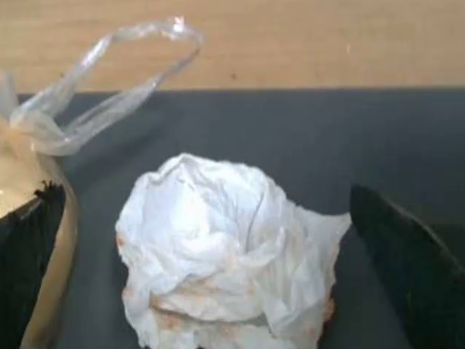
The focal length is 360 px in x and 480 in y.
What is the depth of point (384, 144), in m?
0.184
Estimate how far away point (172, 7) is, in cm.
27.7
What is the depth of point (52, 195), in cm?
12.0
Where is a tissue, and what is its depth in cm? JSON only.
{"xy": [229, 263], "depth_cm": 13.2}
